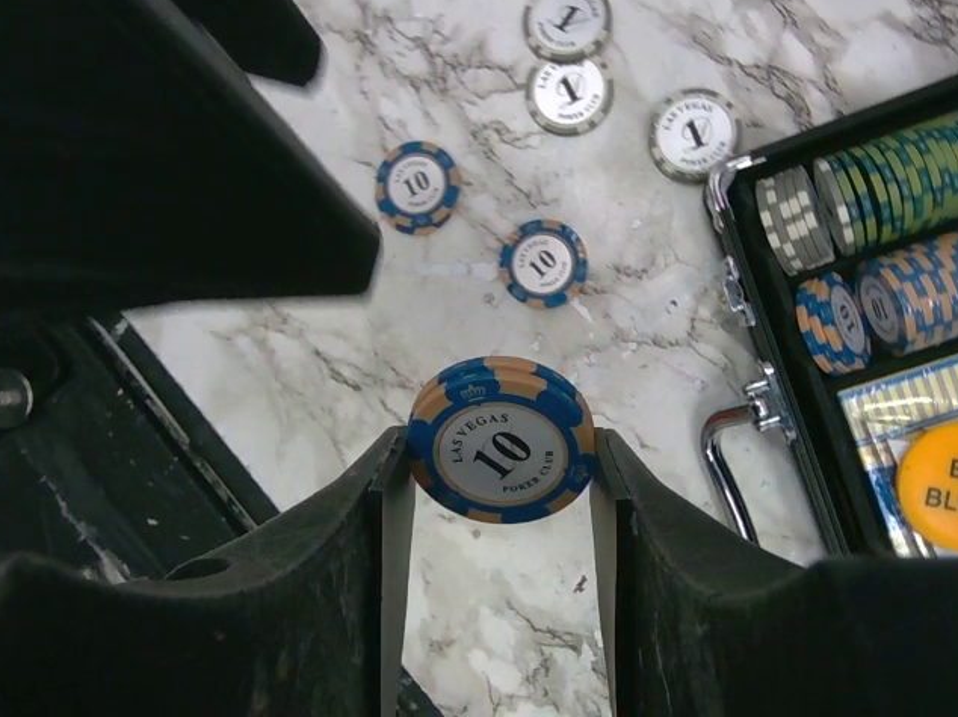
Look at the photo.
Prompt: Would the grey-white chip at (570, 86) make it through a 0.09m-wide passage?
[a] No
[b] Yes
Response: [b]

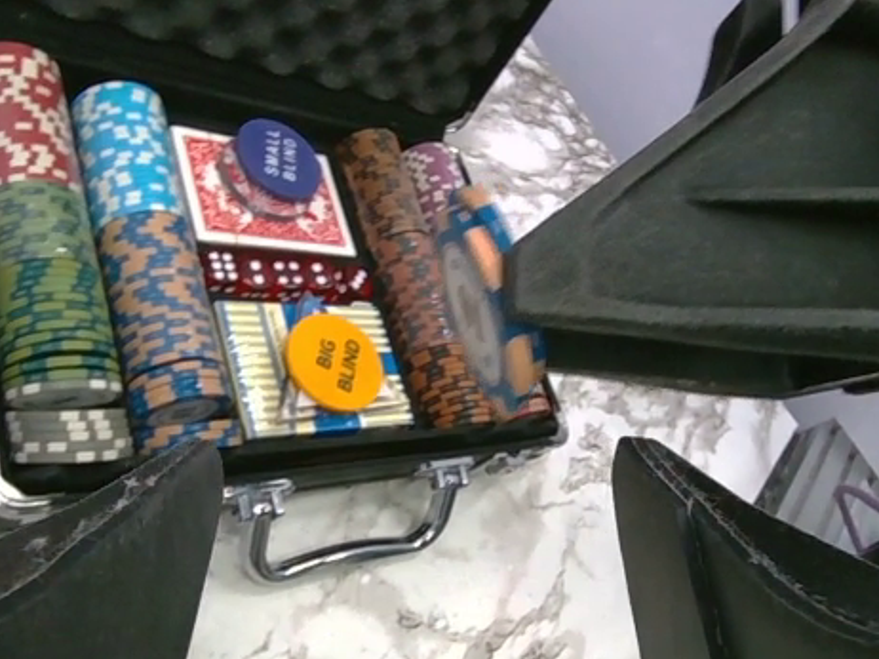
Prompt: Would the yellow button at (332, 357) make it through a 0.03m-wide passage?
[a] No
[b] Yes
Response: [a]

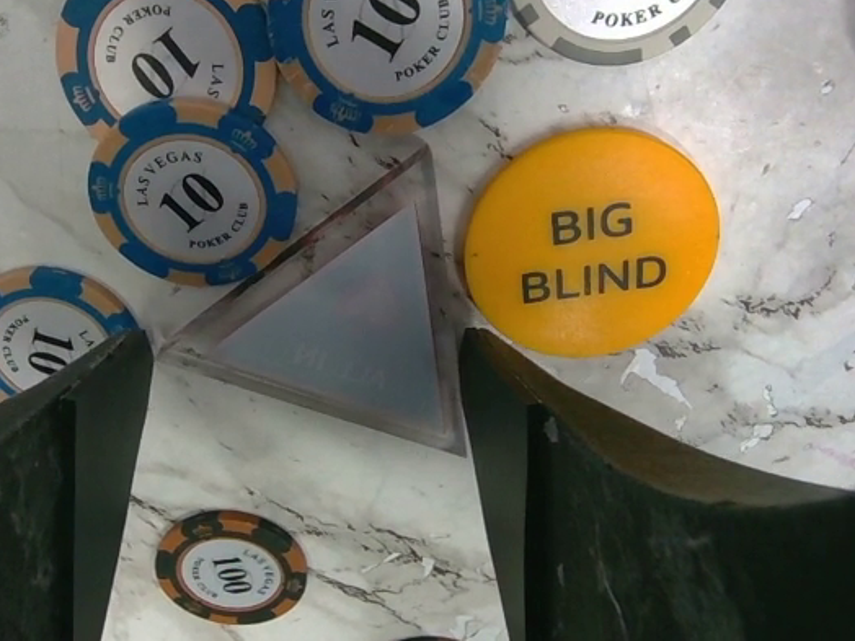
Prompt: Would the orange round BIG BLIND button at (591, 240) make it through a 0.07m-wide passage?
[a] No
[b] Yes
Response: [b]

